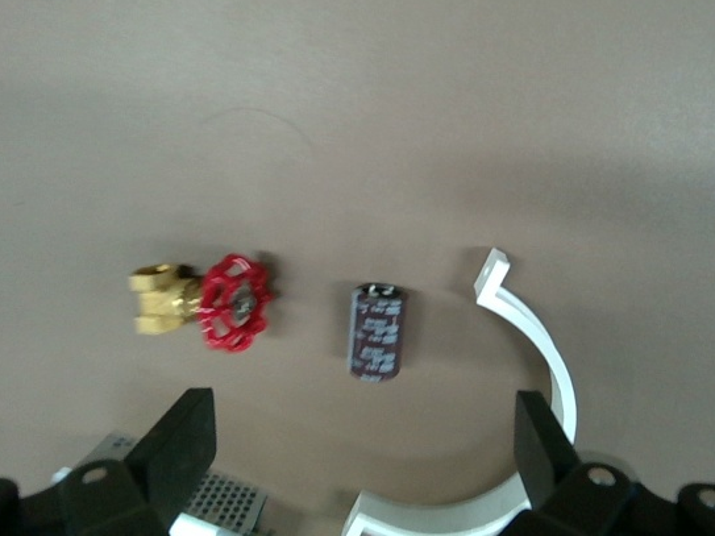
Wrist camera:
Which should a helper touch first if told to work through the objects from left to right in this photo, the red wheel at [223, 302] or the electrolytic capacitor at [381, 333]?
the red wheel
In the image, which direction should the white curved strip at [540, 345] be nudged to increase its distance from the electrolytic capacitor at [381, 333], right or left?
right
Scanning the photo from its left edge to its right, does the centre come before or after the white curved strip at [540, 345]?
before
Which direction, left or right, do you sweep the red wheel at [223, 302] to get it closer to the gripper, as the camera sees it?
right
